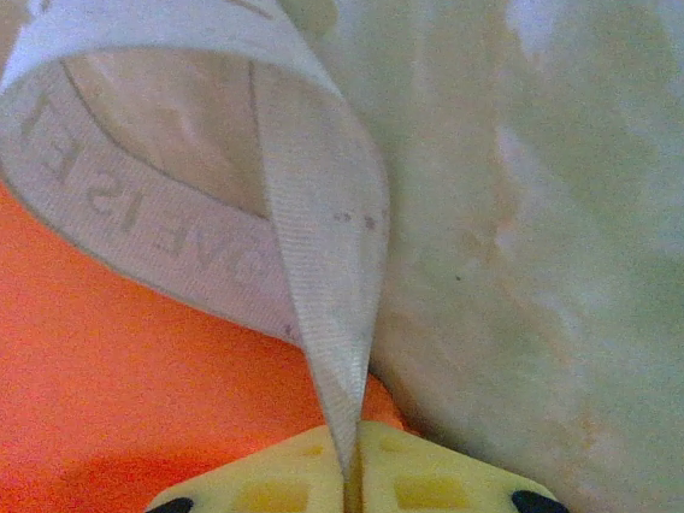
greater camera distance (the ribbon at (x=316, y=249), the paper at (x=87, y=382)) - the paper
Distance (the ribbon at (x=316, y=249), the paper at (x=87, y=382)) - 6.7 cm
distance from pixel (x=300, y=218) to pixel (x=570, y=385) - 5.5 cm
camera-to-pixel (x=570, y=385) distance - 8.0 cm
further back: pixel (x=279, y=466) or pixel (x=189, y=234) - pixel (x=189, y=234)
